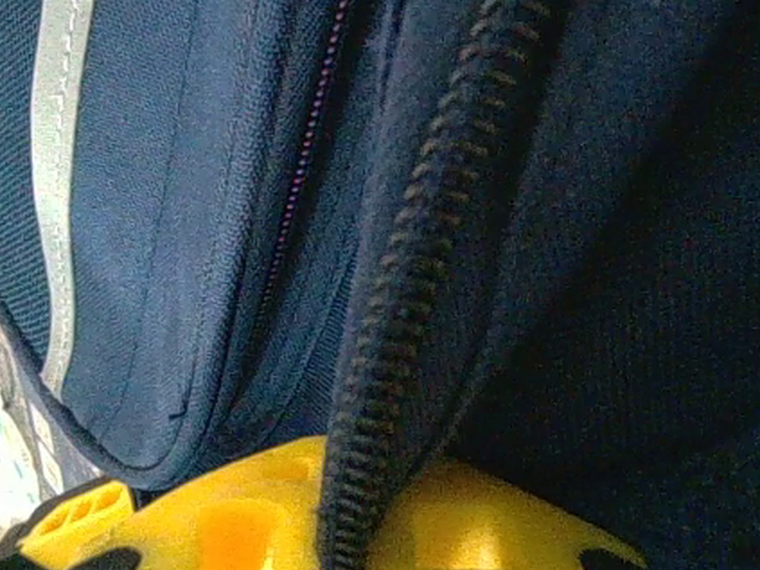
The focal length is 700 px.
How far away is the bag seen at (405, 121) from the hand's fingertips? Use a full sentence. Distance from the claw tips to the bag seen at (405, 121) is estimated at 5.4 centimetres.
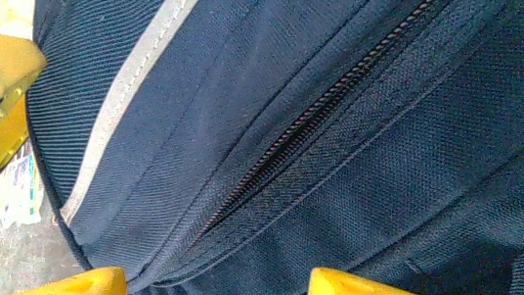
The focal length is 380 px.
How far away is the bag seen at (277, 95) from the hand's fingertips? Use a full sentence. Distance from the claw tips to the bag seen at (277, 95) is estimated at 5.3 centimetres.
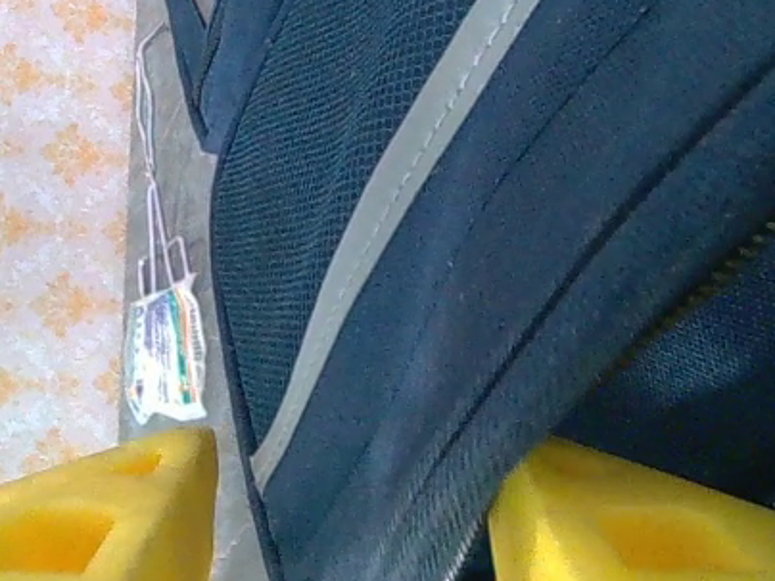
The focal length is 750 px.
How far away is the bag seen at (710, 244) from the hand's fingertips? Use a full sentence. Distance from the claw tips to the bag seen at (710, 244) is estimated at 4.9 centimetres.
